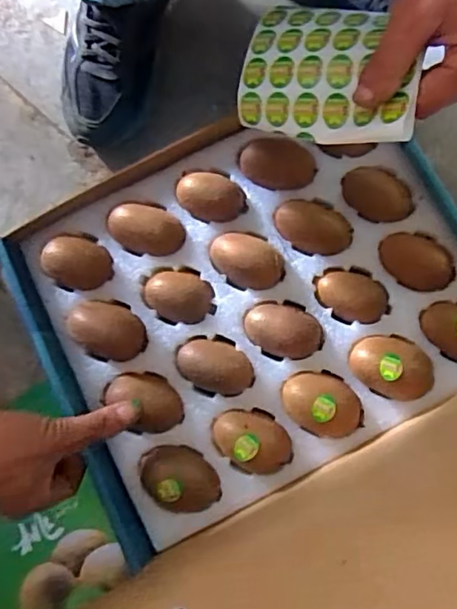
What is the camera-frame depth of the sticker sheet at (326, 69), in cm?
36.8
